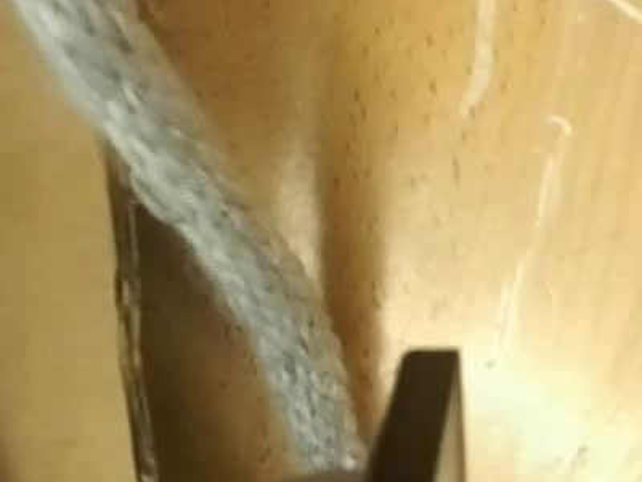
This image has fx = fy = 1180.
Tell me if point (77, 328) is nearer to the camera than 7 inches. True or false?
False
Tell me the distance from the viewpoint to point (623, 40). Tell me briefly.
The range from the camera to point (623, 40) is 10.4 inches.
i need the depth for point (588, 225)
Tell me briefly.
Point (588, 225) is at a depth of 11.1 inches.
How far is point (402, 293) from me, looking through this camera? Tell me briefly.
By my estimate, point (402, 293) is 11.9 inches from the camera.
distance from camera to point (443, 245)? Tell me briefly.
The distance from the camera to point (443, 245) is 11.6 inches.
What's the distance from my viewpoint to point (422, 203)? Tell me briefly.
The distance from the camera to point (422, 203) is 11.5 inches.
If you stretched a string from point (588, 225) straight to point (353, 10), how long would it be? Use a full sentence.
Measured point to point, point (588, 225) and point (353, 10) are 2.9 inches apart.
